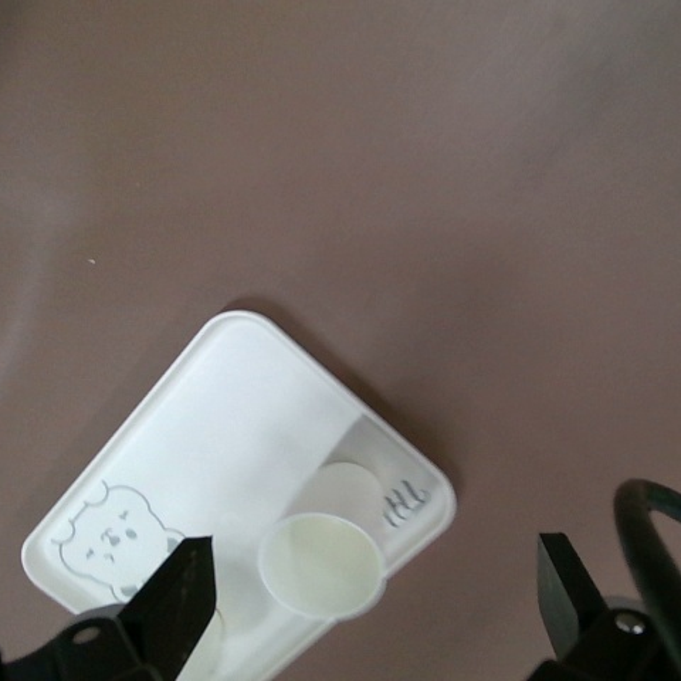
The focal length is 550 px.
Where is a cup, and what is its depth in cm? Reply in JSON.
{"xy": [321, 566], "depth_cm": 36.1}
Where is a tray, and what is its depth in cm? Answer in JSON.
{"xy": [212, 457], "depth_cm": 40.5}
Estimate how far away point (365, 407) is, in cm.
38.1
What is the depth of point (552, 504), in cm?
39.9
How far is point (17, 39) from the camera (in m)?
0.335
